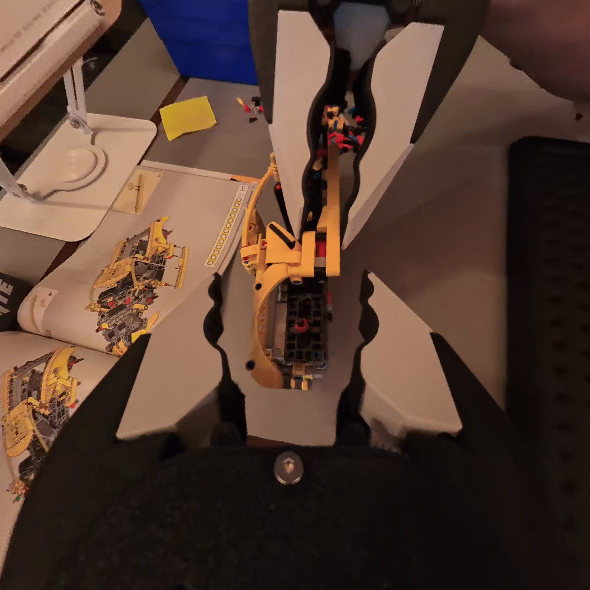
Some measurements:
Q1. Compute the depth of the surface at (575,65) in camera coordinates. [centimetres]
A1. I'd estimate 20.1 centimetres.

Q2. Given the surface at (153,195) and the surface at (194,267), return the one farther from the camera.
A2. The surface at (153,195).

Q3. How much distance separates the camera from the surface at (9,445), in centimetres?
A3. It's about 22.1 centimetres away.

